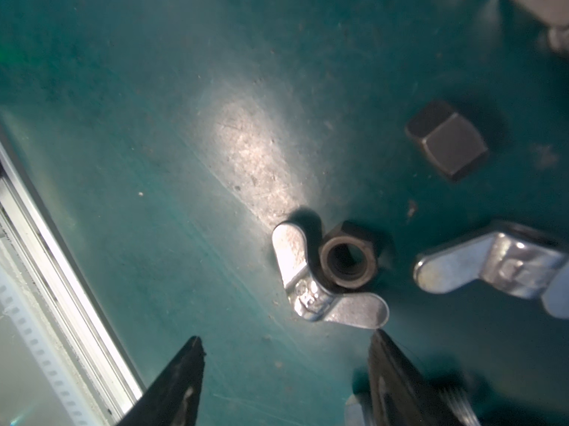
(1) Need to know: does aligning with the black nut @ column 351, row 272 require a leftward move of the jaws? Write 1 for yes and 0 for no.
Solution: 0
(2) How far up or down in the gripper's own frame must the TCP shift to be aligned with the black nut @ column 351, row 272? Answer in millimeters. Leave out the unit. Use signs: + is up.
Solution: 22
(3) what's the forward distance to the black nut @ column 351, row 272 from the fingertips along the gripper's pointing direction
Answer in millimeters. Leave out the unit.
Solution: 21
